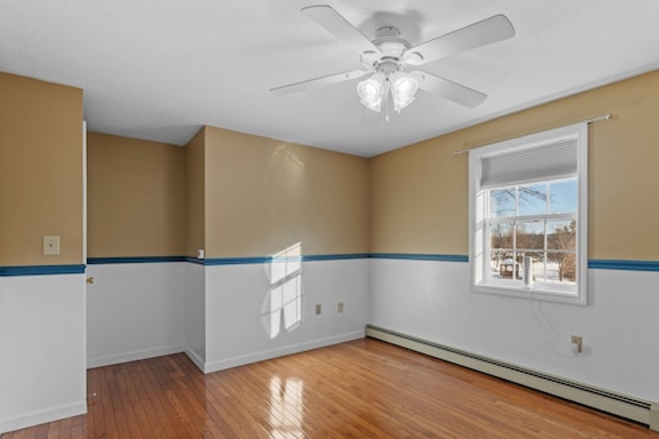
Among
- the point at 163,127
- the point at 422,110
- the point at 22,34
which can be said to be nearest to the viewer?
the point at 22,34

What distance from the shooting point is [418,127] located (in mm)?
3740

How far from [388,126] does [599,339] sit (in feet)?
8.26

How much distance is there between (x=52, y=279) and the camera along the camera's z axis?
9.15 ft

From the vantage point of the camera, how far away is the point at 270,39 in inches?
86.2

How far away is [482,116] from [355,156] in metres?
1.87

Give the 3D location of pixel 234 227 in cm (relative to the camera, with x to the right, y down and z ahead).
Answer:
(-94, 8, 388)

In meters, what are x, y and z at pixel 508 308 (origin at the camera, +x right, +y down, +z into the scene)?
(1.59, 0.79, 3.24)

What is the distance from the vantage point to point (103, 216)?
397 cm

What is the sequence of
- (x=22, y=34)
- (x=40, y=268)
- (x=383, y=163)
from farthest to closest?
(x=383, y=163), (x=40, y=268), (x=22, y=34)

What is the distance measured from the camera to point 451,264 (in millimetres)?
3813

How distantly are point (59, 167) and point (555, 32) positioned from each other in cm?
330

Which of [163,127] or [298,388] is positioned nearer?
[298,388]

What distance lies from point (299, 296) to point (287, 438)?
200 cm

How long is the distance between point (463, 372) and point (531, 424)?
102cm

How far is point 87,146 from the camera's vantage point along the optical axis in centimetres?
393

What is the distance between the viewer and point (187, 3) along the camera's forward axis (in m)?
1.89

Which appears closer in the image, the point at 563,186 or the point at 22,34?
the point at 22,34

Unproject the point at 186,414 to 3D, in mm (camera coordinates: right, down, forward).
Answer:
(-1017, 1398, 2776)

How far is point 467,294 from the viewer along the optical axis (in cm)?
363

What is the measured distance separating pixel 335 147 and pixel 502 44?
2.57 meters

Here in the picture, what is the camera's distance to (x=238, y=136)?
3.95m

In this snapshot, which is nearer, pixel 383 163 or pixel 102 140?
pixel 102 140
